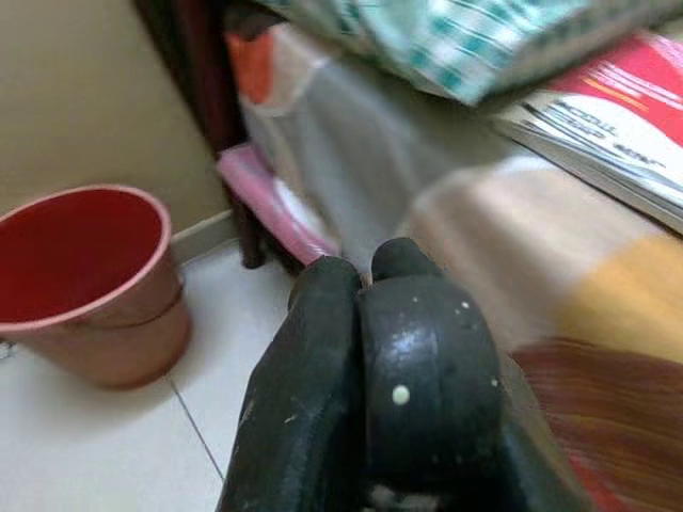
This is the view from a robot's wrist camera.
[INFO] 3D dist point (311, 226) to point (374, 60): 25.2 cm
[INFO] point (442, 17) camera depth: 30.5 cm
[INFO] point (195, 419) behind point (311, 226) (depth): 17.6 cm
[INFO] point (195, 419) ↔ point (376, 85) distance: 64.6 cm
